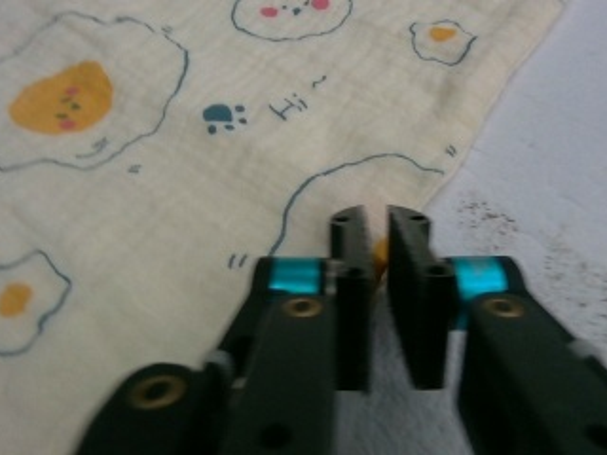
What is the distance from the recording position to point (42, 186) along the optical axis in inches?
5.25

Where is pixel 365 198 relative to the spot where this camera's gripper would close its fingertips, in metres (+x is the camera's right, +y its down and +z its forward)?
(0.001, -0.015, 0.010)

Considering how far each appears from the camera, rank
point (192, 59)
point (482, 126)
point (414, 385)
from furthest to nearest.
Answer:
1. point (192, 59)
2. point (482, 126)
3. point (414, 385)

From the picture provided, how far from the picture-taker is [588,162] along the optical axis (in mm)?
123

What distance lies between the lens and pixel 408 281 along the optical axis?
78mm

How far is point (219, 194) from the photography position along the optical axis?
12.7cm

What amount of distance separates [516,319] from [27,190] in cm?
14.0

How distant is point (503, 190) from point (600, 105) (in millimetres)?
54

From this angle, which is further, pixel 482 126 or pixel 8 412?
pixel 482 126

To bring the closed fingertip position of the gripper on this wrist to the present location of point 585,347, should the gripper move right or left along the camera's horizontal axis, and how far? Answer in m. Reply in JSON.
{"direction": "right", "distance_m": 0.026}

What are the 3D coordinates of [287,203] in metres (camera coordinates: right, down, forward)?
(-0.005, -0.007, 0.123)

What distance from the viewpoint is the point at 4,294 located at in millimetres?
115

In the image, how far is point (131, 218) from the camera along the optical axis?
124 mm

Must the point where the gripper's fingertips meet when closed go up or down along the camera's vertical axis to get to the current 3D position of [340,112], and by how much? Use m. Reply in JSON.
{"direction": "up", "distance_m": 0.046}

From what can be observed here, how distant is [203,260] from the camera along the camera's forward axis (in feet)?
0.379

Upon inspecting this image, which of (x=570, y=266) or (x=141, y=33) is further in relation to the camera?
(x=141, y=33)

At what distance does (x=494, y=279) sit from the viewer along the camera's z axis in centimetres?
7.4

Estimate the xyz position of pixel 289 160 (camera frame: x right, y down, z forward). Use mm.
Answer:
(-4, -21, 131)

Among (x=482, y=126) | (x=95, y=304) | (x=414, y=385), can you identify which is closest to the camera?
(x=414, y=385)

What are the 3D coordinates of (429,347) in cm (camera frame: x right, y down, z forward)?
(2.4, 2.2, 7.5)

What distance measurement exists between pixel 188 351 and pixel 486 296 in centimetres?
7.0

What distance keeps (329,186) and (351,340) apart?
0.192ft

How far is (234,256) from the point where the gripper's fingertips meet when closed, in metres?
0.036

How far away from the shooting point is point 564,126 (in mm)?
131

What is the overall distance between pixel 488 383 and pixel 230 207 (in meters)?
0.086

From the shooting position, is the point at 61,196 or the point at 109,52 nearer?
the point at 61,196

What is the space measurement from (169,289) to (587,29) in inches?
7.13
